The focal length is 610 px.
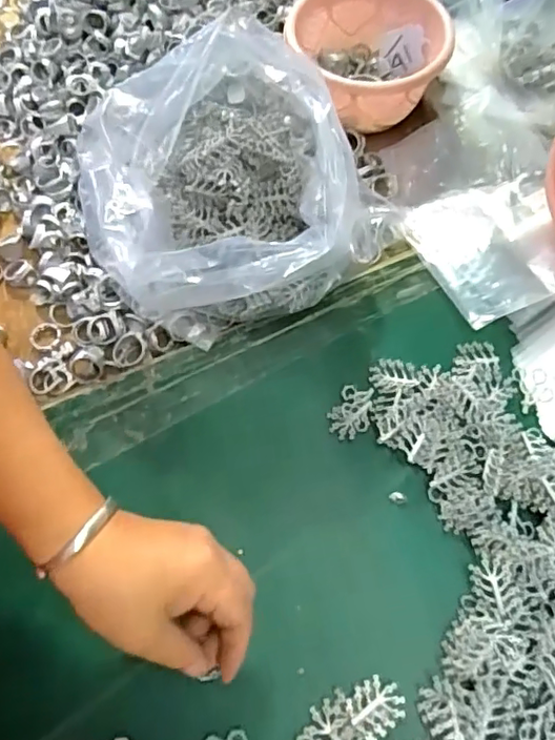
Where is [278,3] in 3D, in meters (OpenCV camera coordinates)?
(0.001, -0.408, 0.640)

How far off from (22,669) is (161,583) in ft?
0.490

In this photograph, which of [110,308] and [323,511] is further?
[110,308]

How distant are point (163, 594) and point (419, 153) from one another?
421mm

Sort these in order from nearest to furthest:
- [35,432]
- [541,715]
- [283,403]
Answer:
[35,432], [541,715], [283,403]

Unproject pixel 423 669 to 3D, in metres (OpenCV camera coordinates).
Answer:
(0.091, 0.183, 0.403)

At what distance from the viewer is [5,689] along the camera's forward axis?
407mm

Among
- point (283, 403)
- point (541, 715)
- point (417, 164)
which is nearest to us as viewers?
point (541, 715)

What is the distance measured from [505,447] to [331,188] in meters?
0.219

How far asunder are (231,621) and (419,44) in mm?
514

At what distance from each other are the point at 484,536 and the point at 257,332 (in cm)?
21.9

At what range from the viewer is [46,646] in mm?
411

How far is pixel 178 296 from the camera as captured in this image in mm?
429

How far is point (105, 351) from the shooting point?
49.5cm

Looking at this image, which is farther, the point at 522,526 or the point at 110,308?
the point at 110,308

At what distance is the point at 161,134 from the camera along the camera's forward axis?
0.428 m

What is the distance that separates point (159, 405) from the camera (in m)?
0.467

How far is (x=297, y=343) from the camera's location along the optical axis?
48.4 centimetres

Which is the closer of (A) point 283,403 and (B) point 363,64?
(A) point 283,403

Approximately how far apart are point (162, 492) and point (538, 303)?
0.313 meters

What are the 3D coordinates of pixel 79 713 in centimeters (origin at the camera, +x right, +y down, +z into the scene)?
(-12.0, 20.5, 39.7)

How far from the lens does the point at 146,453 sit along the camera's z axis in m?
0.455

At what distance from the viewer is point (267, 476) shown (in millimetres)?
446
